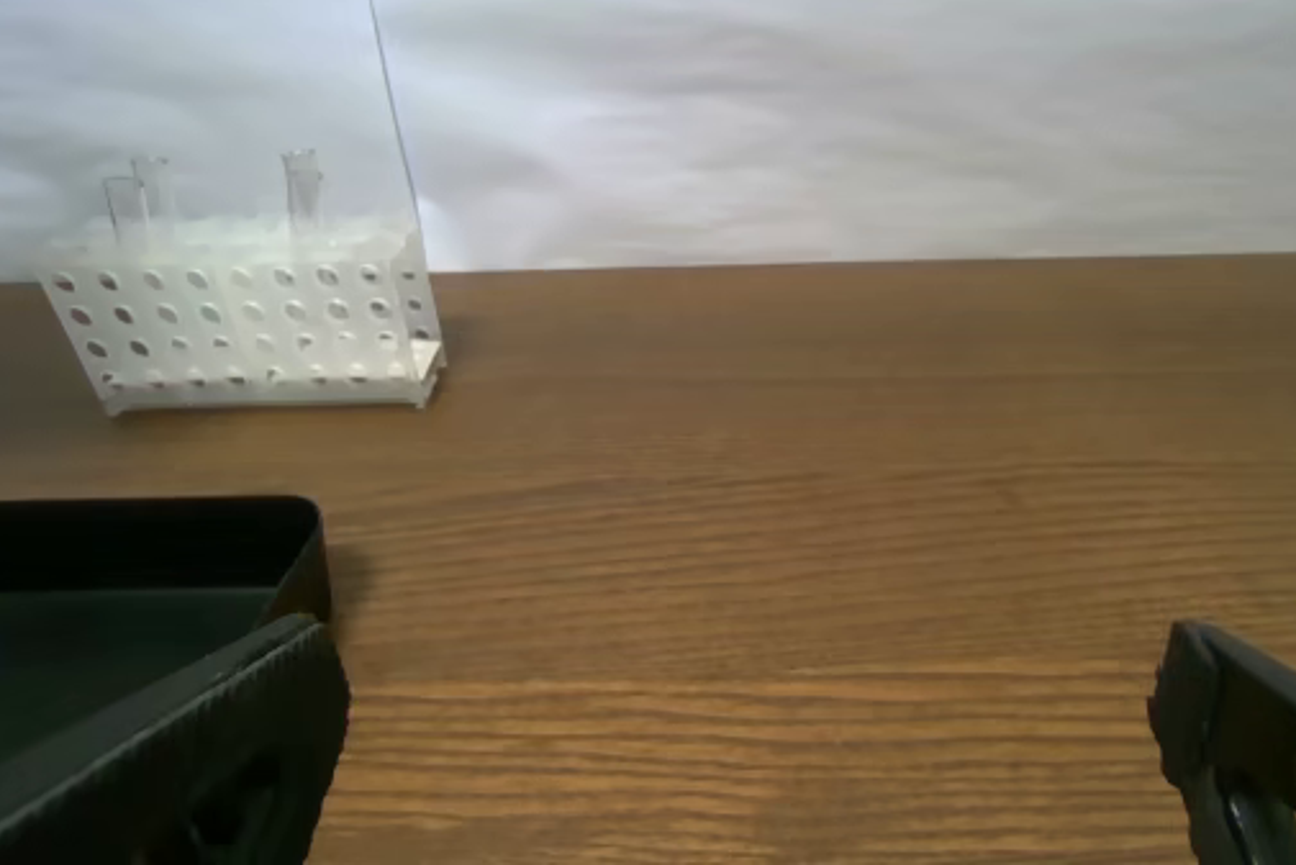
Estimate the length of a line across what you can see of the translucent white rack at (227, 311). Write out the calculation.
Physical size ≈ 18.9 cm
Edges: (47, 288), (424, 276)
Apparent size = √((424 − 47)² + (288 − 276)²) = 377 px
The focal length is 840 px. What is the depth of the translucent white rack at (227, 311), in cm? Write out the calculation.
Distance = focal length × physical size ÷ apparent size = 840 × 18.9 ÷ 377 = 42.1 cm
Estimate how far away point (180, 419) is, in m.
0.46
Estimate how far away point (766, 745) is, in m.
0.28
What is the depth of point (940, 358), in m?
0.51
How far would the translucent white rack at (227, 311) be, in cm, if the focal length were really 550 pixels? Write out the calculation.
Distance = focal length × physical size ÷ apparent size = 550 × 18.9 ÷ 377 = 27.6 cm
